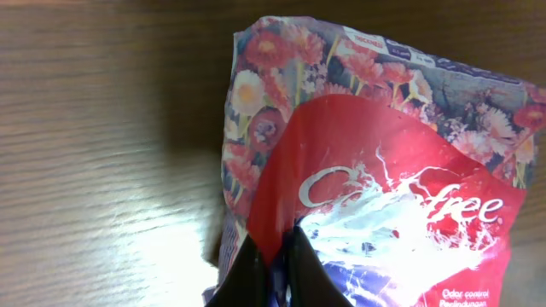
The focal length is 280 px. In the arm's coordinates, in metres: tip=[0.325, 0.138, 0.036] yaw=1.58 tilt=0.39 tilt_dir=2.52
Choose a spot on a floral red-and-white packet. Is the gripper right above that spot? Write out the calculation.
Floral red-and-white packet: at (380, 148)
Going straight down, the gripper lands at: (269, 253)
Error right in the picture ≈ 0.037 m
Error up in the picture ≈ 0.037 m
Picture right, in the arm's axes = (cos(yaw), sin(yaw)) = (cos(1.58), sin(1.58)) = (-0.009, 1.000)
Picture up, in the arm's axes = (-sin(yaw), cos(yaw)) = (-1.000, -0.009)
Move = error right · picture right + error up · picture up = 0.037 · (-0.009, 1.000) + 0.037 · (-1.000, -0.009) = (-0.037, 0.037) m
Target = tip + move = (0.325, 0.138) + (-0.037, 0.037) = (0.288, 0.175) m
Length of the move = √((-0.037)² + 0.037²) = 0.052 m
Lined up (within 0.02 m)? 0.052 ≥ 0.02, so no
